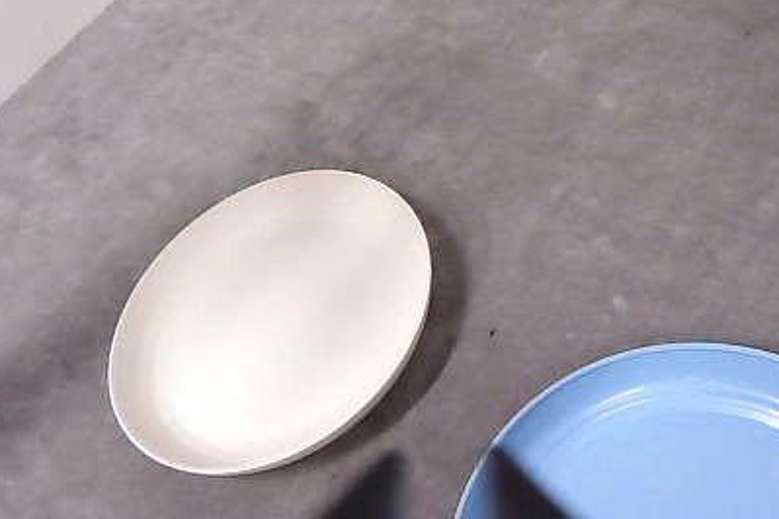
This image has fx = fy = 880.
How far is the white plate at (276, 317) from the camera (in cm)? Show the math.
True size ≈ 19.6 cm
Edges: (143, 451), (398, 196)
Size in pixels = √((398 − 143)² + (451 − 196)²) = 361 px
Distance from the camera = focal length × true size / size in pixels = 880 × 19.6 / 361 = 47.8 cm
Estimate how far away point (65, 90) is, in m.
0.746
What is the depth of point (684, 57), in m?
0.522
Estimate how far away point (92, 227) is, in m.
0.630
